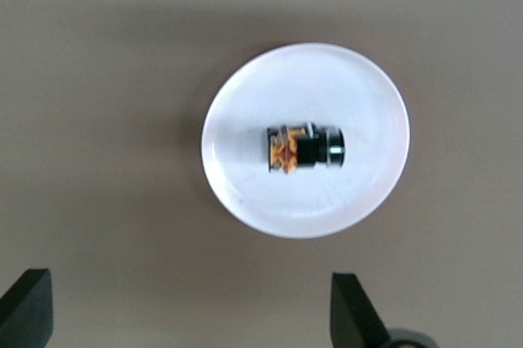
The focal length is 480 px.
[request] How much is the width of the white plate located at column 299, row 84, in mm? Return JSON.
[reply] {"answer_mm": 184}
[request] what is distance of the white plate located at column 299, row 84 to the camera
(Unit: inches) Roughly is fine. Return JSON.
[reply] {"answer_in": 17}
